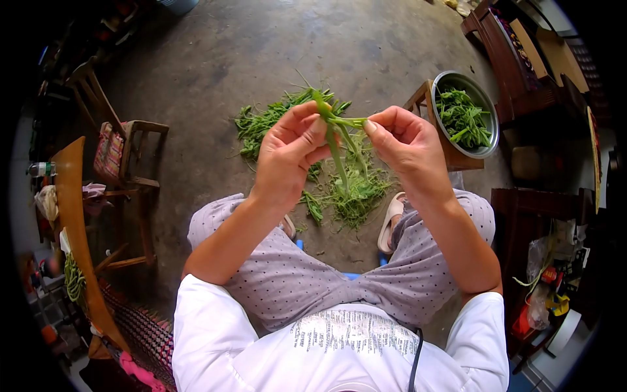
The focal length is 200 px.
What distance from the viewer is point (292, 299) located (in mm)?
401

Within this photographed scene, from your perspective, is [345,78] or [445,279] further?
[345,78]

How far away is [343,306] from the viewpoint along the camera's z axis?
0.385 meters

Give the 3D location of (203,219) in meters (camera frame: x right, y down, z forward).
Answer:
(-0.212, 0.043, 0.333)

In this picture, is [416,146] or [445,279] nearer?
[416,146]

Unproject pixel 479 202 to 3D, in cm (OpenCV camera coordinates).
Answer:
(28.4, 1.0, 26.6)

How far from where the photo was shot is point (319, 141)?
19.9cm

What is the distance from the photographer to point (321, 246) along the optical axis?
2.656ft

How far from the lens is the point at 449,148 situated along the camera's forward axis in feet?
1.529

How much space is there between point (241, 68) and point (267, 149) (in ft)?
2.795

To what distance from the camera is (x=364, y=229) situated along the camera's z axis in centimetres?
79.0

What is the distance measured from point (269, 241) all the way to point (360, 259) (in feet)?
1.615

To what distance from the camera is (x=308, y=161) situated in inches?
9.78

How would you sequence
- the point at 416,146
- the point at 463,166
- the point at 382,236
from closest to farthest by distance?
the point at 416,146 → the point at 463,166 → the point at 382,236

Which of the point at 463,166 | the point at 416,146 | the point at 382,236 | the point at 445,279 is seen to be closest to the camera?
the point at 416,146

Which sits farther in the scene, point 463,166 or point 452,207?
point 463,166

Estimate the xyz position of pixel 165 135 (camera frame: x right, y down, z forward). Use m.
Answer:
(-0.780, -0.315, 0.788)

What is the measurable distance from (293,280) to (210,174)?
0.645 m

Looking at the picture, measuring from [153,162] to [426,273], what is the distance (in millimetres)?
1216

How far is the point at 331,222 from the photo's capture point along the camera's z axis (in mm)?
790

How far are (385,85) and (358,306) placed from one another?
2.748ft

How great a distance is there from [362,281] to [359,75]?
0.786m

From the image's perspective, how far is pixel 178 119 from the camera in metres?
0.797
